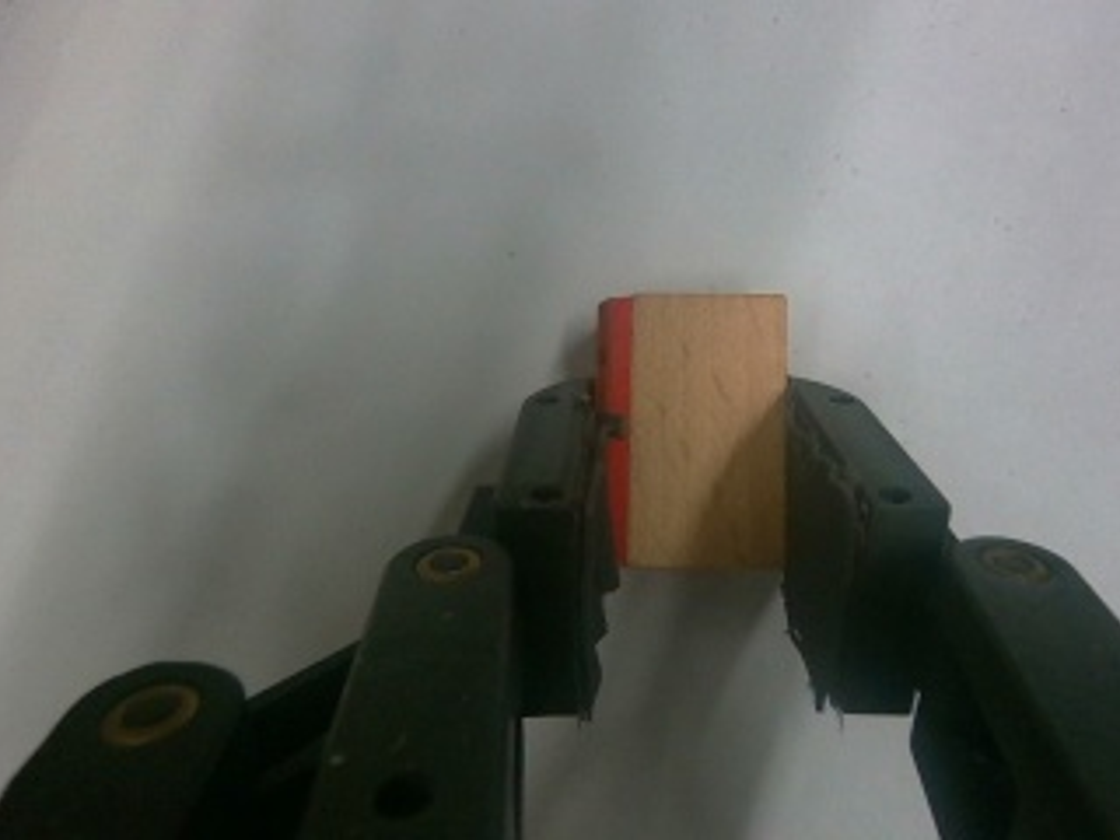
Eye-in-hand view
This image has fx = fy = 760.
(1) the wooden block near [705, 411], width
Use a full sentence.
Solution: The breadth of the wooden block near [705, 411] is about 1.7 cm.
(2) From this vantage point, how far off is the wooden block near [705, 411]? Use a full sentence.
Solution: The depth at the wooden block near [705, 411] is 8.6 cm.
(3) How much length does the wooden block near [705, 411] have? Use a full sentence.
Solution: The overall length of the wooden block near [705, 411] works out to 3.1 cm.
